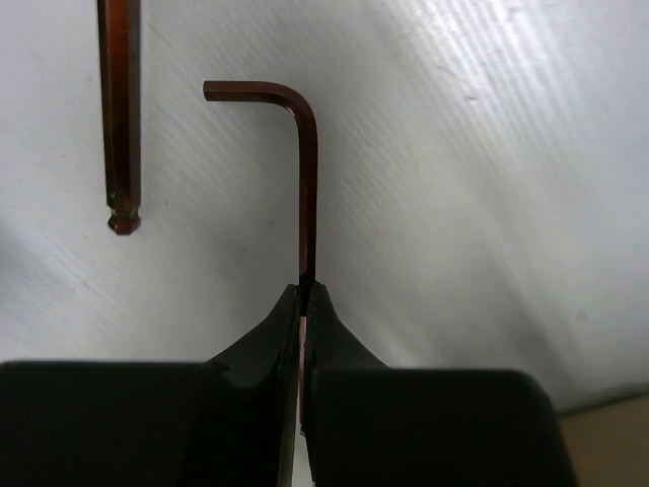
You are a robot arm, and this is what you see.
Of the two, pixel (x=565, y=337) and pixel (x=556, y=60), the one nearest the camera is pixel (x=556, y=60).
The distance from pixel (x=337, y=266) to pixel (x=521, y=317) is 0.080 metres.
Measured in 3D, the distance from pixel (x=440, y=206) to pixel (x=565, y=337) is 0.083 metres.
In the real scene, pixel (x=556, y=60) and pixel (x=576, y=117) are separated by 0.020 metres, point to point.
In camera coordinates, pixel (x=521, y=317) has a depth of 0.165 metres.
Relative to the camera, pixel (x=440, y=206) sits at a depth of 0.146 metres.
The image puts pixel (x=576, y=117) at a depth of 0.126 metres.
